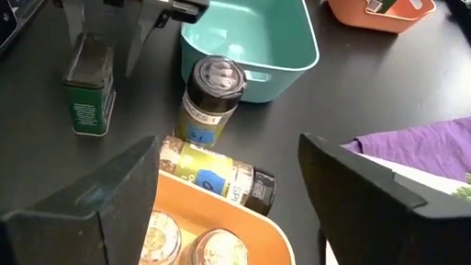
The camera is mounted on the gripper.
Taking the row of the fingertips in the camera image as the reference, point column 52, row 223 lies below it.
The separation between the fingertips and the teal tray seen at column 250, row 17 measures 37.4 cm.
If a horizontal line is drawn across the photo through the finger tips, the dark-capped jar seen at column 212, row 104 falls above it.
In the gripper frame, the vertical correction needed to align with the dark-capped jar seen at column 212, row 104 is 2.9 cm down.
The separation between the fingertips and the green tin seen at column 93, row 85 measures 16.0 cm.
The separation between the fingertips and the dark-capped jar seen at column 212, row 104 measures 12.0 cm.
